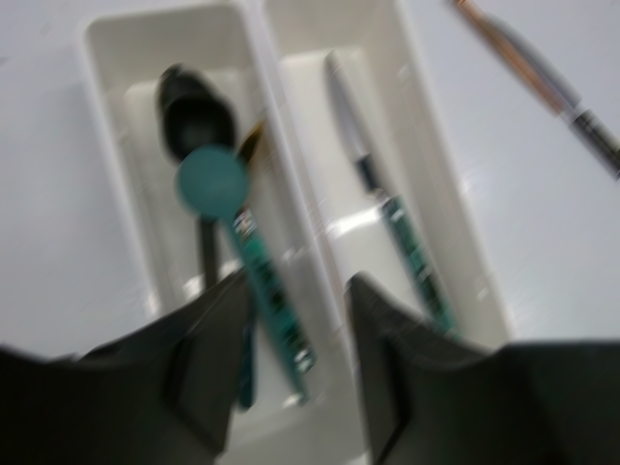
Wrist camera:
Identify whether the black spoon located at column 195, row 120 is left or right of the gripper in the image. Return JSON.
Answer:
{"estimate": "left"}
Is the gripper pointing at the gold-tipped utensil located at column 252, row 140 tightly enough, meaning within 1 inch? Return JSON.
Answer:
{"estimate": false}
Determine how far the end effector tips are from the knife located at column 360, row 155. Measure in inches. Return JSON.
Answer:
{"estimate_in": 6.0}
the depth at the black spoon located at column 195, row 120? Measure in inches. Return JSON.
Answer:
{"estimate_in": 9.3}
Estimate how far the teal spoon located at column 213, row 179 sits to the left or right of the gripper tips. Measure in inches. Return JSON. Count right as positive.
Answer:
{"right_in": -2.0}
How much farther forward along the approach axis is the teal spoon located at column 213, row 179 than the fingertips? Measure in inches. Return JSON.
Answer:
{"estimate_in": 3.3}
